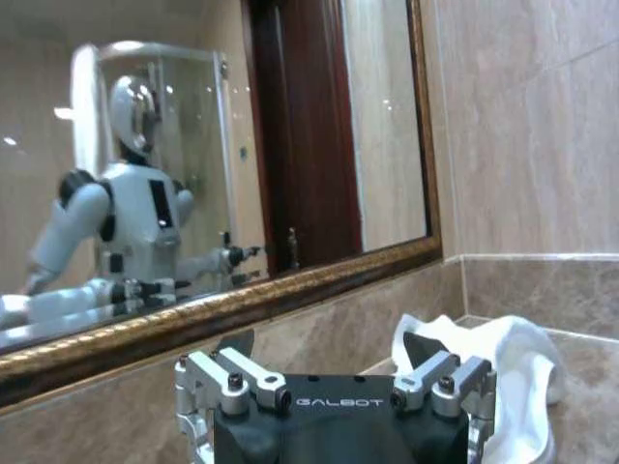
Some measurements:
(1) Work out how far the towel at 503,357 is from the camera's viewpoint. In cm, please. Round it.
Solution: 36 cm
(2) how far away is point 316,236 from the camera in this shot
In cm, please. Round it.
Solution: 150 cm
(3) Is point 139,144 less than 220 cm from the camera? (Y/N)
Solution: Y
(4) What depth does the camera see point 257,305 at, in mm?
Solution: 498 mm
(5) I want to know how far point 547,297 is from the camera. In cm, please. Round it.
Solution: 65 cm
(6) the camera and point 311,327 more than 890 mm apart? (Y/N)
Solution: N
